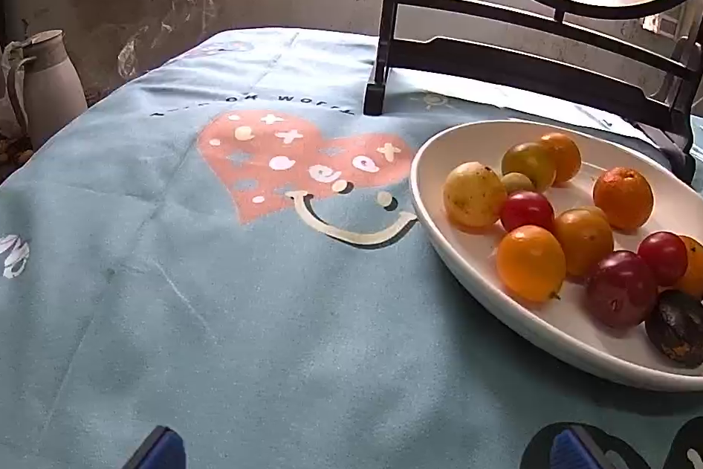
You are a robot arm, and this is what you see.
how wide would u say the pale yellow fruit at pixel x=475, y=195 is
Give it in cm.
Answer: 4cm.
